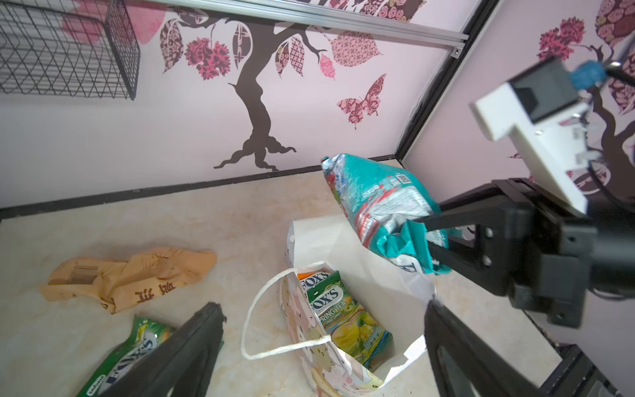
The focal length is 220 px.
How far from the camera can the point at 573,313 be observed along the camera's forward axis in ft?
0.417

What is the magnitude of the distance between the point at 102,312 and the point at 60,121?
34.8 centimetres

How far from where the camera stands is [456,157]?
0.775 m

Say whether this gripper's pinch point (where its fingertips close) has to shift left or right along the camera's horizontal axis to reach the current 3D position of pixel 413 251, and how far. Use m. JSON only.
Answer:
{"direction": "right", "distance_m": 0.075}

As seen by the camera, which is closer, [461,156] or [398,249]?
[398,249]

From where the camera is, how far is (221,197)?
0.618 m

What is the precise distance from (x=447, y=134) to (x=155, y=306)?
0.941m

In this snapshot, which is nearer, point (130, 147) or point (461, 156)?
point (130, 147)

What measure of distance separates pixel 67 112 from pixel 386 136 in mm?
891

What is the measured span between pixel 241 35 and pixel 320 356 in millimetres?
552

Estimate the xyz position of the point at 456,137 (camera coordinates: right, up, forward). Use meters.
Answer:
(0.469, 0.167, 0.765)

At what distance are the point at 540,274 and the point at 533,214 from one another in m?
0.035

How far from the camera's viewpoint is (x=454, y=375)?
0.263 feet

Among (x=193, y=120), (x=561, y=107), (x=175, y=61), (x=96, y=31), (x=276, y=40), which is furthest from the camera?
(x=193, y=120)

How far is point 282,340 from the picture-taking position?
439mm

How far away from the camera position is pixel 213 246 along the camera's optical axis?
0.524 meters

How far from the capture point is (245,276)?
49.9cm

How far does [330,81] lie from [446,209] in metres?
0.535

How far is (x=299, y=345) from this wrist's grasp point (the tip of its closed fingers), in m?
0.157

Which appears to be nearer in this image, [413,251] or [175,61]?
[413,251]

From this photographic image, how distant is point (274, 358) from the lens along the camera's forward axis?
416 millimetres

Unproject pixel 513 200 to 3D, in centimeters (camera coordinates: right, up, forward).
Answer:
(13.1, -0.8, 15.1)

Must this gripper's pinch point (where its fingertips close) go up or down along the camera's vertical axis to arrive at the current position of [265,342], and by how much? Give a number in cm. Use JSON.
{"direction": "down", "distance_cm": 22.7}

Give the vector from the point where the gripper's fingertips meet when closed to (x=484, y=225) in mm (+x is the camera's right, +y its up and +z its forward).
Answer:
(120, 26, 68)

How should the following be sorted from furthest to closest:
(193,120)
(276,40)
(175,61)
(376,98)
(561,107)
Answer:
(376,98)
(193,120)
(276,40)
(175,61)
(561,107)

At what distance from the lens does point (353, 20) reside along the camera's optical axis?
48.9 cm

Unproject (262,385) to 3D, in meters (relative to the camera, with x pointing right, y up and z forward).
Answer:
(-0.103, -0.323, 0.389)
